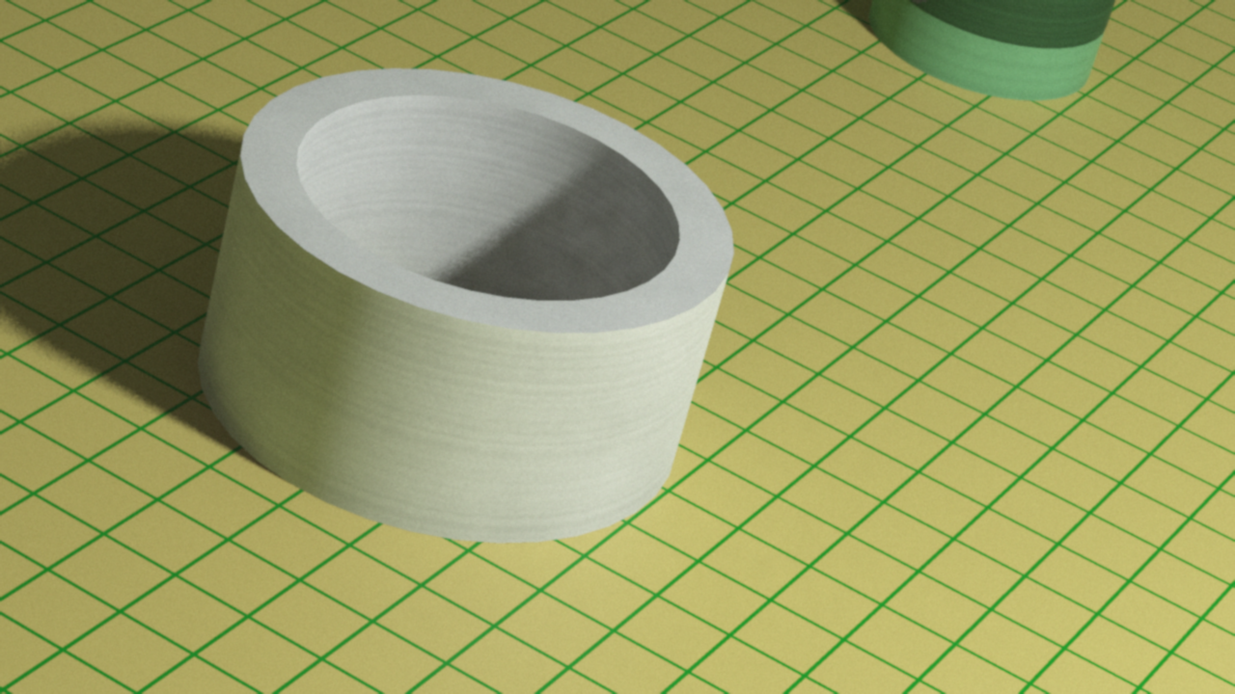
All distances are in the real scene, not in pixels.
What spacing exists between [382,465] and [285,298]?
3.6cm

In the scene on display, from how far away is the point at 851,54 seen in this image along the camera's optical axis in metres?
0.903

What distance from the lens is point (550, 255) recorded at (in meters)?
0.745

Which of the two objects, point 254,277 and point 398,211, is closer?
point 254,277

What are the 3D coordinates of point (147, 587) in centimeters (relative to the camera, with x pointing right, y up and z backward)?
(-8.4, -4.3, -64.8)

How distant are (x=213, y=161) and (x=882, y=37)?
206 mm

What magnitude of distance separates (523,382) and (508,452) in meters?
0.016

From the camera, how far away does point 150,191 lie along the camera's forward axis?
0.766 m

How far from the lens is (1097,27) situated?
90.5 cm

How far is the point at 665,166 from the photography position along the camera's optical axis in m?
0.726

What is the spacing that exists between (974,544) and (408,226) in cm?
13.3

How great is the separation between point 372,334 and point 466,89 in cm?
8.8

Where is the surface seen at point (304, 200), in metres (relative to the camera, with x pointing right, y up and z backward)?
(-0.059, 0.028, -0.680)

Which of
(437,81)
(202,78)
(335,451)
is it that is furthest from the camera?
(202,78)

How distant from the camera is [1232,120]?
3.030ft

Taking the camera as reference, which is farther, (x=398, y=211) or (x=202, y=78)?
(x=202, y=78)

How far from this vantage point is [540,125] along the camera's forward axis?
73.3 cm

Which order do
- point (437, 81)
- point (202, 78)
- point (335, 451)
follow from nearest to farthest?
point (335, 451) → point (437, 81) → point (202, 78)

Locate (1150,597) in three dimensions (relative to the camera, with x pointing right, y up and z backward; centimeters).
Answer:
(10.7, -5.0, -72.3)

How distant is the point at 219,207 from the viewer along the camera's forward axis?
767 millimetres

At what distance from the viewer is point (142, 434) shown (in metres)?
0.688

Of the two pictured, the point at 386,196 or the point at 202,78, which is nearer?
the point at 386,196

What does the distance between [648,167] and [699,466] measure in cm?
6.1
